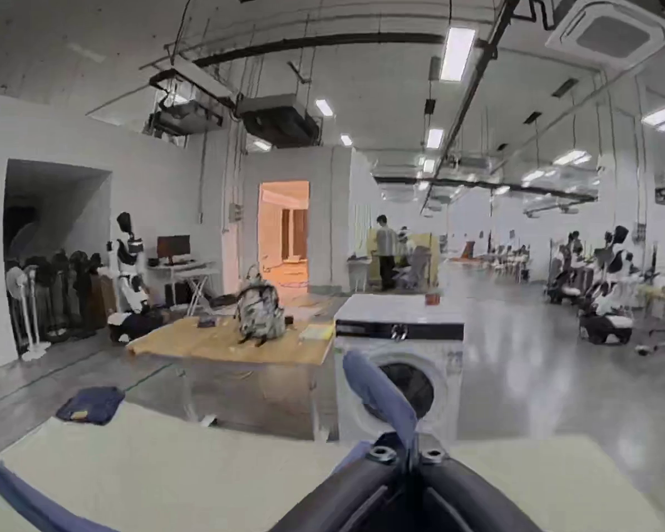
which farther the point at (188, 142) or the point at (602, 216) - The point at (188, 142).
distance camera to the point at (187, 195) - 5.96 meters.
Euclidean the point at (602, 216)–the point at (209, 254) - 7.96 meters.
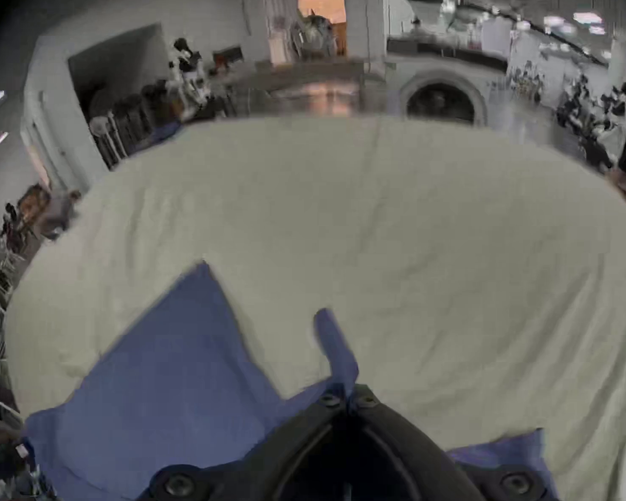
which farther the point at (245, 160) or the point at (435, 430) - The point at (245, 160).
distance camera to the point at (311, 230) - 0.33 meters.
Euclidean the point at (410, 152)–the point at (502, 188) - 0.20 meters.
